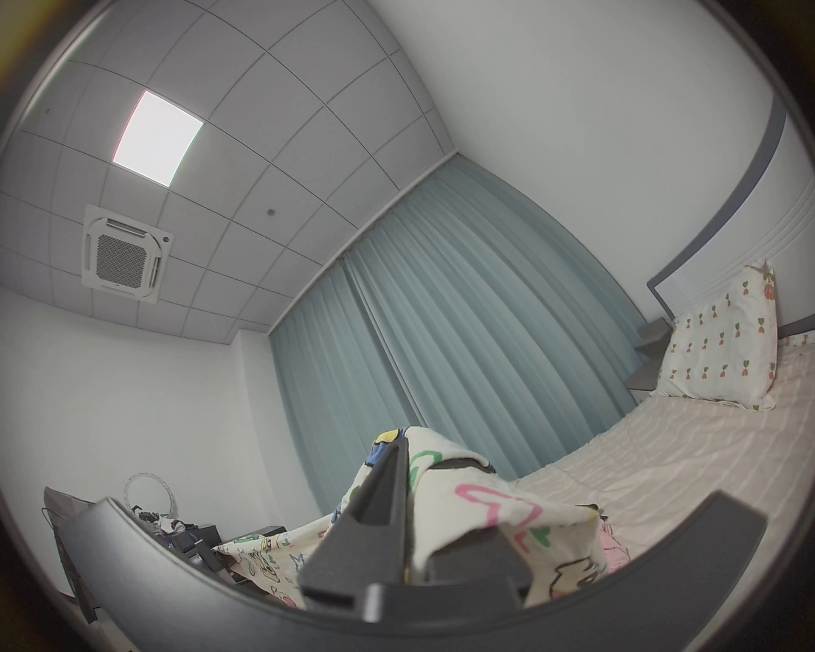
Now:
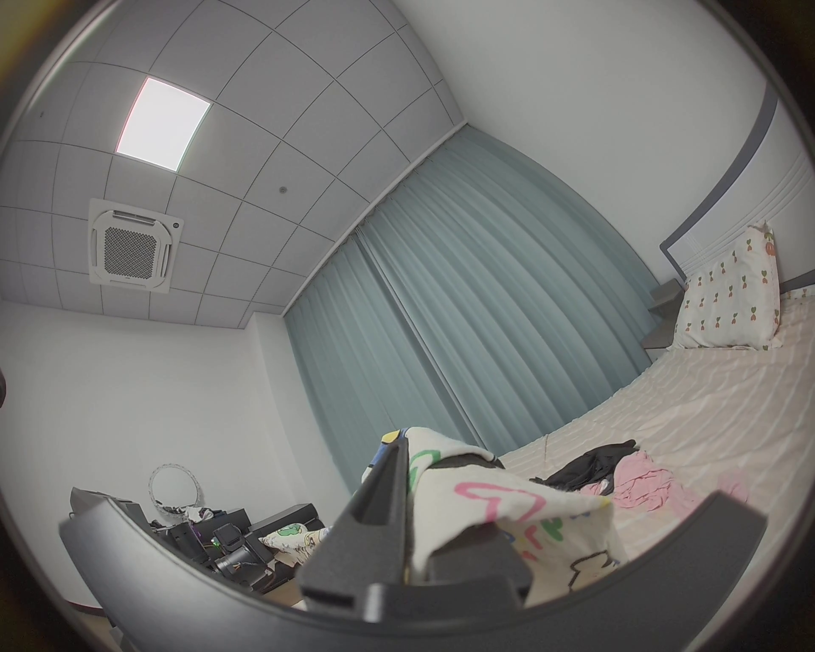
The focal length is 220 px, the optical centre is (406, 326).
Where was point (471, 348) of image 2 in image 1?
[447, 383]
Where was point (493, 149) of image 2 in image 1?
[482, 179]
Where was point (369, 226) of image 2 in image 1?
[355, 252]
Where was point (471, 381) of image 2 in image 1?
[446, 417]
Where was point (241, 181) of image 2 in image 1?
[230, 201]
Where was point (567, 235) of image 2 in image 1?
[551, 270]
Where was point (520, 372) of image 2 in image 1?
[496, 410]
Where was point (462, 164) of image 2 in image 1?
[449, 194]
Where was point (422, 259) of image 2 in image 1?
[404, 289]
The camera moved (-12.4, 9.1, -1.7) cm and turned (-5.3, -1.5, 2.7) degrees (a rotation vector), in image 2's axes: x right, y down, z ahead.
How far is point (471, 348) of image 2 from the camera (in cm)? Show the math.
Same point in image 1: (447, 383)
Lens distortion: small
Without the rotation = (447, 383) rotated by (5.3, 1.5, -2.7) degrees = (454, 360)
Parallax in x = 454 - 471 = -17 px
Pixels from centre = 454 - 406 = 48 px
Depth = (focal length · move right - pixels from centre · move ahead) / parallax = (220 · (-12.4) - 48 · (-1.7)) / (-17) = (-2728 - (-81.6)) / (-17) = -2646.4 / (-17) = 155.7 cm
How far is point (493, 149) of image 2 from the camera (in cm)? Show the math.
Same point in image 1: (482, 179)
Lens distortion: too large to triangulate
Depth ≈ 156.2 cm
